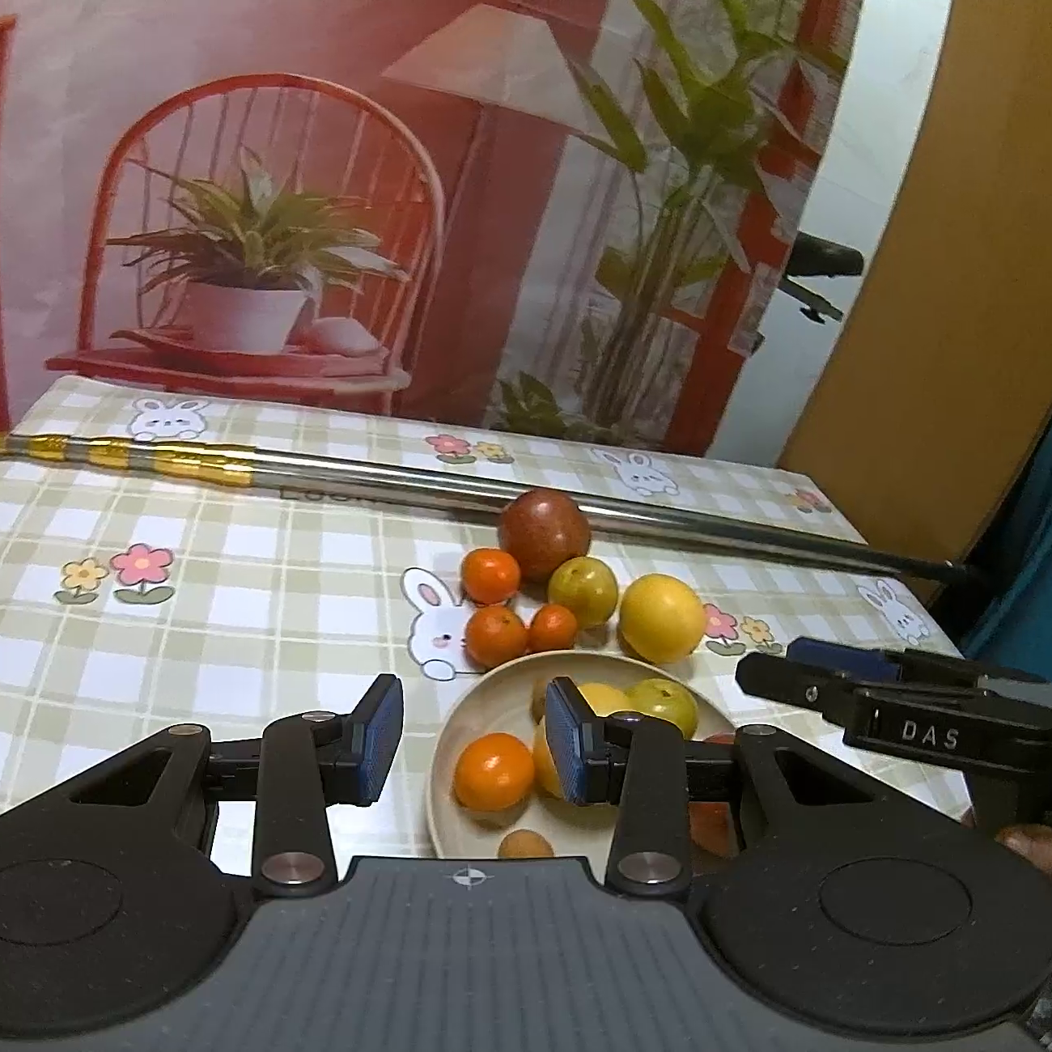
Since the gold-banded handle won't move, the dark red fruit at [545, 524] must go to the left in the image to meet it.
Considering only the image's vertical axis, the way the dark red fruit at [545, 524] lies from the orange tangerine is up.
toward the orange tangerine, the camera-relative depth direction for the dark red fruit at [545, 524]: closer
To place the beige plate at [482, 689] at the yellow orange at [662, 617], the robot would have to move it horizontally to the right in the image.
Since the gold-banded handle won't move, the green plum must go to the left in the image to meet it.
versus the orange tangerine, the gold-banded handle in camera depth: farther
In the photo, the yellow orange at [662, 617] appears, relative to the orange tangerine, more to the right.
